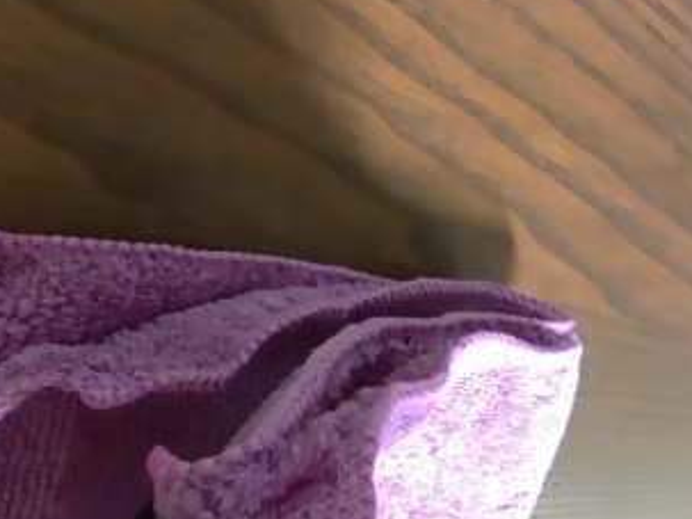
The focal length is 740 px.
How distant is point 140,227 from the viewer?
0.133 metres

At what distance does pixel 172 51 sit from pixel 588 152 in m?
0.137

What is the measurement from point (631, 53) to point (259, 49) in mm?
129

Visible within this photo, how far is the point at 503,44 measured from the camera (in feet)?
0.618

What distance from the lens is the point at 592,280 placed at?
0.245 meters

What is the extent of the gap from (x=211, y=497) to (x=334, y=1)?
10.3cm

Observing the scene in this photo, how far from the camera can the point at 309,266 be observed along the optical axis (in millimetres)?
156

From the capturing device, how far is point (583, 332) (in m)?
0.250

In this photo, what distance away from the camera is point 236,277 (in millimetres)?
142

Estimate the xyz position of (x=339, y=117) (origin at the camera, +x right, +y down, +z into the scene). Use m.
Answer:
(-0.002, -0.030, 0.159)

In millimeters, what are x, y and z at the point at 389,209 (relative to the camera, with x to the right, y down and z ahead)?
(9, -12, 176)

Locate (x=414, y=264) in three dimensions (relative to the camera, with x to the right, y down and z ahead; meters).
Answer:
(0.016, 0.001, 0.187)

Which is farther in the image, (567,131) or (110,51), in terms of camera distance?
(567,131)

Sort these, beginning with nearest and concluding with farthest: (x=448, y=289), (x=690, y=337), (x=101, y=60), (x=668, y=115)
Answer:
(x=101, y=60) → (x=448, y=289) → (x=668, y=115) → (x=690, y=337)

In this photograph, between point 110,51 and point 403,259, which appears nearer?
point 110,51

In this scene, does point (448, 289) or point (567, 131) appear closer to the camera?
point (448, 289)

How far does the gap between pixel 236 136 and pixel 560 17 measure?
101 mm

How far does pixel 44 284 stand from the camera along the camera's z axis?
116mm

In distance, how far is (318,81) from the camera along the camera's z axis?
0.153m

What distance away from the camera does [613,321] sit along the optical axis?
26.1cm

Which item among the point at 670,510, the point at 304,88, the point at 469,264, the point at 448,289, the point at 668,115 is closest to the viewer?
the point at 304,88

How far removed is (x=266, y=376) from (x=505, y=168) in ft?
0.314
